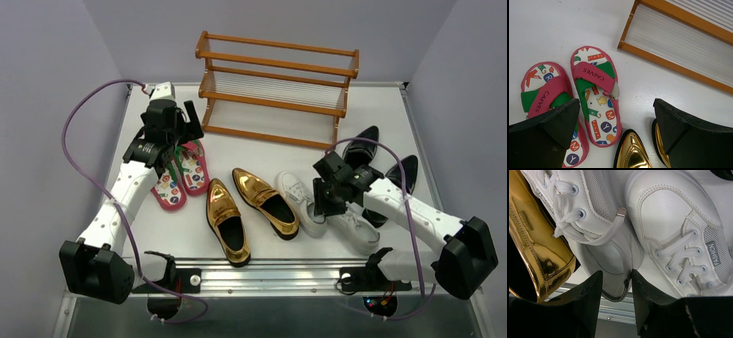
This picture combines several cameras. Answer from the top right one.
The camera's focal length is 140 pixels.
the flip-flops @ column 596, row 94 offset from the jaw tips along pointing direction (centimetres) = 11.3
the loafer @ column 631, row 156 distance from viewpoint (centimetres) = 31.4
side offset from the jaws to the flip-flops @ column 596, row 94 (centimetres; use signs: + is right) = -5.5
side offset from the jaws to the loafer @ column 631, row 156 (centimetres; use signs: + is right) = 2.8
